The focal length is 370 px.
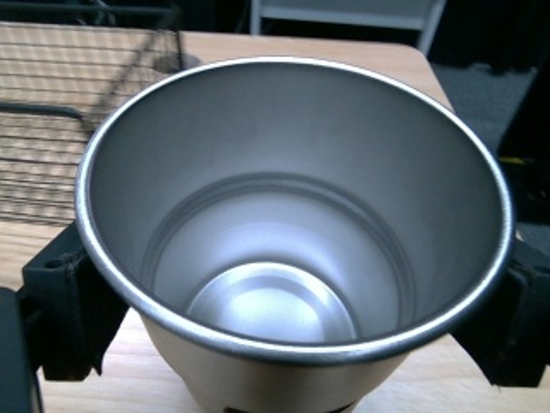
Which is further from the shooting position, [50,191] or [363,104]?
[50,191]

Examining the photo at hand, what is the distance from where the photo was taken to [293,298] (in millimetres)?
120

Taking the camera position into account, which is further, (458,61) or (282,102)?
(458,61)

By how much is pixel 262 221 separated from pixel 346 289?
1.31 inches

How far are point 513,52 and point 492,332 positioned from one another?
2269 millimetres

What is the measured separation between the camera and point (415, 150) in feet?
0.294

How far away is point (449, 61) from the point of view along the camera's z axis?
1960 mm

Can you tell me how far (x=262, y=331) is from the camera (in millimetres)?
109

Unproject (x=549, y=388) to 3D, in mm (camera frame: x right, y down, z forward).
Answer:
(107, 71, 155)

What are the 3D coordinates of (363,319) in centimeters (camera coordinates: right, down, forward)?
(2.4, 3.1, 10.7)

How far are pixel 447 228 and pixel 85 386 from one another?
0.474 ft

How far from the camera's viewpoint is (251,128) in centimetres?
9.8

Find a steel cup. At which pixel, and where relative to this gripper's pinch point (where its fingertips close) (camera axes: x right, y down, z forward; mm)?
[293, 233], offset (6, 2, 8)

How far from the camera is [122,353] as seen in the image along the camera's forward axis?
0.503 ft

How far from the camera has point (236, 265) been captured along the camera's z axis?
125 millimetres

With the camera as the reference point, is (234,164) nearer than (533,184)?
Yes

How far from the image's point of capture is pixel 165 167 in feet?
0.292

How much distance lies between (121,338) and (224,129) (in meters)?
0.113
